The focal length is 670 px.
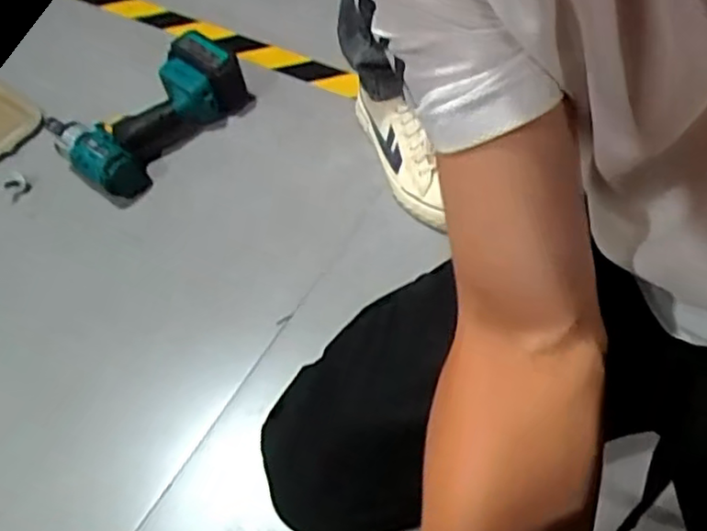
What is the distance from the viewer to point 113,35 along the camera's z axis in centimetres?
108.0

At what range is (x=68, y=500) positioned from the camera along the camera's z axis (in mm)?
769

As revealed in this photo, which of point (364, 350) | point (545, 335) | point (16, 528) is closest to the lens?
point (545, 335)

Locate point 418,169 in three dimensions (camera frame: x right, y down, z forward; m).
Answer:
(0.078, -0.116, 0.805)

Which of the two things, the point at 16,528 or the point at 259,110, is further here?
the point at 259,110

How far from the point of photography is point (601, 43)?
0.23 metres

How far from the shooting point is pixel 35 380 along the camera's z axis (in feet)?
2.56

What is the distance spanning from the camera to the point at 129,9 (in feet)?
3.53

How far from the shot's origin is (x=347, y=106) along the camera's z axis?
0.92 meters

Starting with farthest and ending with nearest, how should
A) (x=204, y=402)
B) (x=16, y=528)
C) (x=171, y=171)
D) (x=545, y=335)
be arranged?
(x=204, y=402) > (x=171, y=171) > (x=16, y=528) > (x=545, y=335)

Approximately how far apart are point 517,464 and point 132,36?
105.1 cm

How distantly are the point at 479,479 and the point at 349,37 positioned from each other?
60.8 centimetres

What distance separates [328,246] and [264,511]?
12.32 inches

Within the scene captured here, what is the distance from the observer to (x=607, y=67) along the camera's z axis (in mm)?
241

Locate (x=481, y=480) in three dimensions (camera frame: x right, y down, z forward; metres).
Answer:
(0.055, 0.092, 0.287)

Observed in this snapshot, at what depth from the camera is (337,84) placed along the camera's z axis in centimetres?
93.8

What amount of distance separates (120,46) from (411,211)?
595 millimetres

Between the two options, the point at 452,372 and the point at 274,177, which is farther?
the point at 274,177

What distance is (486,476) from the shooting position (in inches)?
11.32

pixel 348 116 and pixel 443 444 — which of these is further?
pixel 348 116

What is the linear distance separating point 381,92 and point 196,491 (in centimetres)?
49.8

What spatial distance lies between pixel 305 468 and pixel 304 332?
247 mm

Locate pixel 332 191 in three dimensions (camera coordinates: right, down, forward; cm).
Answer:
(-2.7, -9.5, 85.8)
